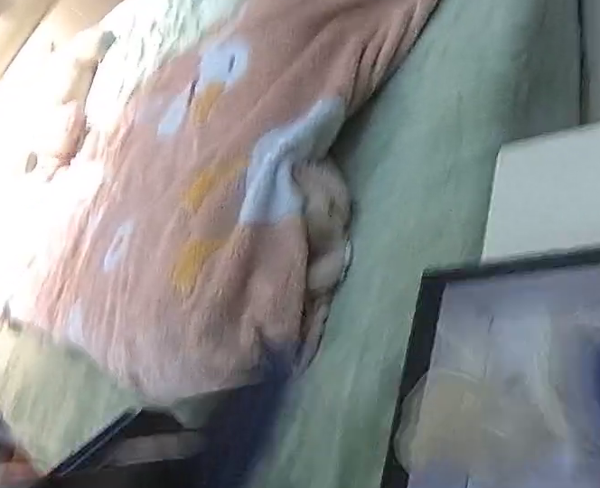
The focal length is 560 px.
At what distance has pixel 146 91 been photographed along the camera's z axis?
104.6 cm

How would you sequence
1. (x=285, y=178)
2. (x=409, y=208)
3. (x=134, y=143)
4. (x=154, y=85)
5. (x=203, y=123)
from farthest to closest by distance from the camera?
(x=154, y=85) → (x=134, y=143) → (x=203, y=123) → (x=285, y=178) → (x=409, y=208)

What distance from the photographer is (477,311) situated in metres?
0.235

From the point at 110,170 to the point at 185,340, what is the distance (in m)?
0.753

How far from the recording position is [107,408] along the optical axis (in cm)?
64.8

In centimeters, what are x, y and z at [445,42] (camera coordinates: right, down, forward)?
(12.0, -17.2, 44.3)

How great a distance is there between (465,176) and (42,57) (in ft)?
5.697

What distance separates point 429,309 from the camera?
0.809 feet

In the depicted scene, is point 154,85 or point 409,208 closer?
point 409,208

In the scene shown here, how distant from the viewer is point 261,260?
1.311ft

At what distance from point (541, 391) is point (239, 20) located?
1.697 ft

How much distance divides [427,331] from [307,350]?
16.0cm

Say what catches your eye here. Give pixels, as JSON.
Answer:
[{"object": "clear plastic pouch", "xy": [492, 425]}]

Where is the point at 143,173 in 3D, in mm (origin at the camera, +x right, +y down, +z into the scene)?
(-191, -79, 649)

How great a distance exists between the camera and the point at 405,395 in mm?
232

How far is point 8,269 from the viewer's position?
1.556m

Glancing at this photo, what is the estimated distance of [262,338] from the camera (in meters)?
0.392

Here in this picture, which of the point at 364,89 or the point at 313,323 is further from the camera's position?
the point at 364,89
